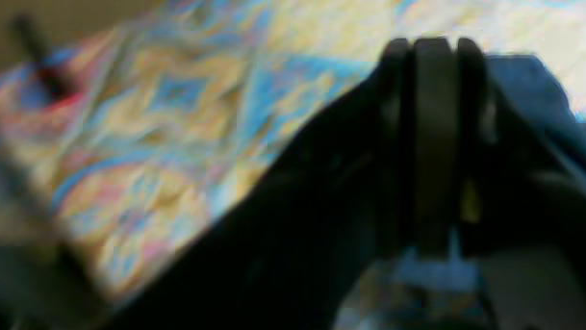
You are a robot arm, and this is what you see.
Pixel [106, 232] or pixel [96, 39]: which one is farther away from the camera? Pixel [96, 39].
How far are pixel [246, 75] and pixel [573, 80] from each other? Approximately 0.254 meters.
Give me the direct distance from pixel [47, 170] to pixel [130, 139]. Approximately 0.044 meters.
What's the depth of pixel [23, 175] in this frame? Approximately 0.343 meters.
